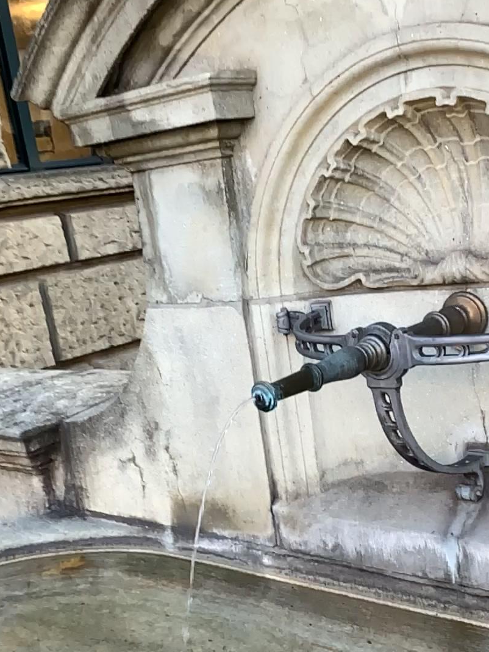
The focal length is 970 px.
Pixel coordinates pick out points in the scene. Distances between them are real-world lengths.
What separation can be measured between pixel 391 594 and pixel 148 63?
119 cm

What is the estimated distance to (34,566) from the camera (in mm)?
2483

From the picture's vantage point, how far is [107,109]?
80.8 inches

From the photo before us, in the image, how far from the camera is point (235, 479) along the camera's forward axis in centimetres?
215

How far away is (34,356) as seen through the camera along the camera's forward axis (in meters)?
4.96

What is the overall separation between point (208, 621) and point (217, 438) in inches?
17.0

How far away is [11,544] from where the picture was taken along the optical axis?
2511 mm

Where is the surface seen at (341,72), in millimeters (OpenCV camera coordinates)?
(174, -454, 1766)

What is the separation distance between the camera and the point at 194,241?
82.4 inches

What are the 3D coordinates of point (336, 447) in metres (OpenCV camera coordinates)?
(0.19, 0.25, 2.00)

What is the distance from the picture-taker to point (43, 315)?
5.00 meters

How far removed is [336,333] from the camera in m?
1.79

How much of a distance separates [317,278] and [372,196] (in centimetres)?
20

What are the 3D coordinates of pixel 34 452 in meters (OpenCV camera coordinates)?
(-0.58, 0.35, 2.69)

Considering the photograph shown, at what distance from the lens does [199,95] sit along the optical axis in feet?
6.31
